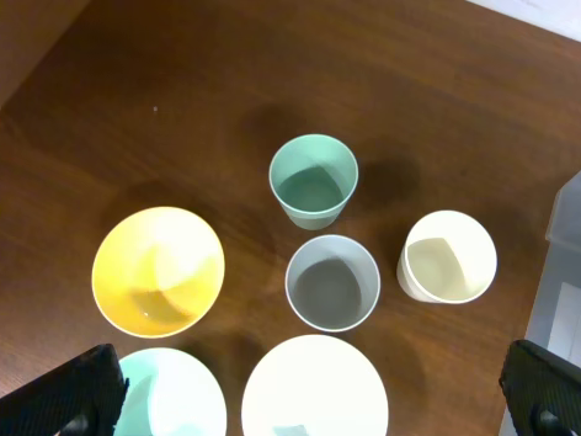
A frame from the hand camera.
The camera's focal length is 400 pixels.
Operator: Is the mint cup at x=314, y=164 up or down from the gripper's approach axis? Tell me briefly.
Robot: It's down.
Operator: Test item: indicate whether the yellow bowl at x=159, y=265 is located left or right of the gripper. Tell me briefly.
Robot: From what I can see, left.
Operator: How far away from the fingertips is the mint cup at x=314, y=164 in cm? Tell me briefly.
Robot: Close to 31.9 centimetres.
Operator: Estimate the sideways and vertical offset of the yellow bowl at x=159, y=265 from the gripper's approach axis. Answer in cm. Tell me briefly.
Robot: Go 16.0 centimetres to the left and 14.4 centimetres down.
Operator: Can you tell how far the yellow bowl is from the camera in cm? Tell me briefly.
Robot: It's about 40.4 centimetres away.
